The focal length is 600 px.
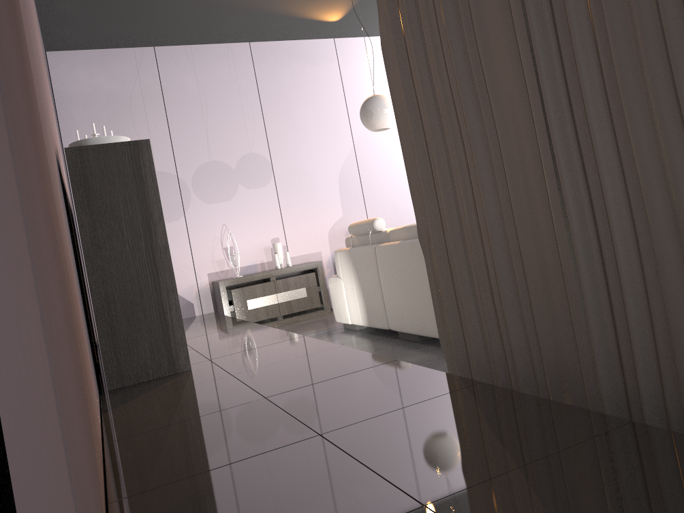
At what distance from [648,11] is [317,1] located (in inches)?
192

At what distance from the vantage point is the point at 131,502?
1323 mm

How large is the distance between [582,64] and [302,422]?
1.15 metres

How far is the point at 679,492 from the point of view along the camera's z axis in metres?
0.94

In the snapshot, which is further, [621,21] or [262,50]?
[262,50]

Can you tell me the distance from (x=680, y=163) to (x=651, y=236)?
168mm

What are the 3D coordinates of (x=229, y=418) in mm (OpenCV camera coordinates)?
(-338, 485, 1839)

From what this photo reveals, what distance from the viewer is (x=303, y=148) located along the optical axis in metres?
6.58

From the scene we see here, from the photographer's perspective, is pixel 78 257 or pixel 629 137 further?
pixel 78 257

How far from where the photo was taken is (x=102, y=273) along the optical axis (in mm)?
2654

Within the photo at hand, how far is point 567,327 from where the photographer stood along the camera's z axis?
1595 millimetres

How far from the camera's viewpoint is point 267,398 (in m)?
2.00

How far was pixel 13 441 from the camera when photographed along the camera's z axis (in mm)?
350

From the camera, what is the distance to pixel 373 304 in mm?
4364

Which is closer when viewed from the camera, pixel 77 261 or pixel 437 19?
pixel 437 19

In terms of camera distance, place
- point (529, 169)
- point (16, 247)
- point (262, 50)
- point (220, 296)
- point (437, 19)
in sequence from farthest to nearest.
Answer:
point (262, 50)
point (220, 296)
point (437, 19)
point (529, 169)
point (16, 247)

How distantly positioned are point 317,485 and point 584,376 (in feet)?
2.47

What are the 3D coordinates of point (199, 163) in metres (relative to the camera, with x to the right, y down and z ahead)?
(-1.46, -0.96, 6.15)

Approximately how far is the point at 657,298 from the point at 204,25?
5.34 m

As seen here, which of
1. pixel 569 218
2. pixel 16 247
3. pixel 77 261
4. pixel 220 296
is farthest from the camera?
pixel 220 296

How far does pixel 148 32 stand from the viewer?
18.4 feet

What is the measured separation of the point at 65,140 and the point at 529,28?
17.1ft

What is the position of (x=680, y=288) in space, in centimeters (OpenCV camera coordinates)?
(71, 7, 126)
